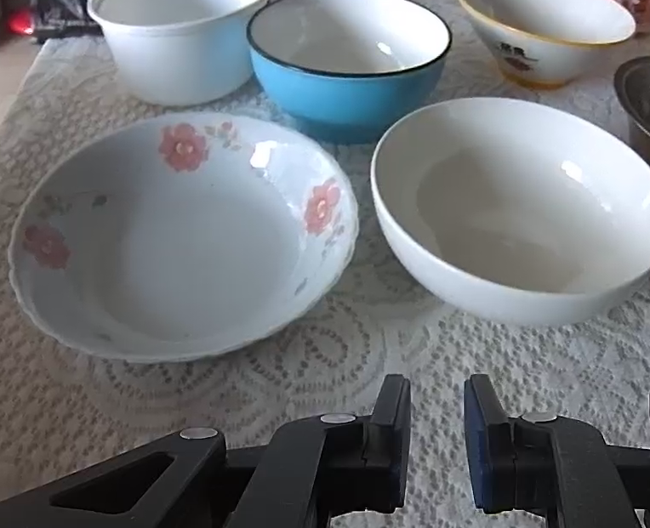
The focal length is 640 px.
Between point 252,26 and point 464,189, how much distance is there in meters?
0.19

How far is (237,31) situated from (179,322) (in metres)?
0.22

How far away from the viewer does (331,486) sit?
0.314 ft

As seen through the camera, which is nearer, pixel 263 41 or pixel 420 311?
pixel 420 311

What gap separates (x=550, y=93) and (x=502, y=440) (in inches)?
18.36

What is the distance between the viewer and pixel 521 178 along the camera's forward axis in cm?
37.7

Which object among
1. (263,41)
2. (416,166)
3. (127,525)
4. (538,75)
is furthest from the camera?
(538,75)

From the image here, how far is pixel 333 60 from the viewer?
47.2cm

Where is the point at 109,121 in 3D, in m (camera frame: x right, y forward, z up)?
(-0.171, 0.469, 0.108)

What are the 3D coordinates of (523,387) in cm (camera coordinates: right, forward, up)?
(9.9, 30.7, -6.4)

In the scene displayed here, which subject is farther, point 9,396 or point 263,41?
point 263,41

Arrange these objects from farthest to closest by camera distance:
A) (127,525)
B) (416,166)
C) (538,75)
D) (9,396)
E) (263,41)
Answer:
(538,75) > (263,41) > (416,166) > (9,396) > (127,525)

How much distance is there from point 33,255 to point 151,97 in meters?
0.19

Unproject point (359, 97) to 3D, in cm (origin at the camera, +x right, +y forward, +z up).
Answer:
(2.0, 38.5, 10.3)

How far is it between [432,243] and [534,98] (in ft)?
0.75

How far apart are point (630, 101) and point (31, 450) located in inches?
17.67

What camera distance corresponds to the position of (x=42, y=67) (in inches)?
20.94

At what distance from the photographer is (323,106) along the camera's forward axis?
0.40m

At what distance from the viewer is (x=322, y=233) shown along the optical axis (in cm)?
34.9

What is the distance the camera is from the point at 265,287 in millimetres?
345

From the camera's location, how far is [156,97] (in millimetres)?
466

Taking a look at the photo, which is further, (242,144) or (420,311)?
(242,144)

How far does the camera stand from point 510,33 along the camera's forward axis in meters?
0.44
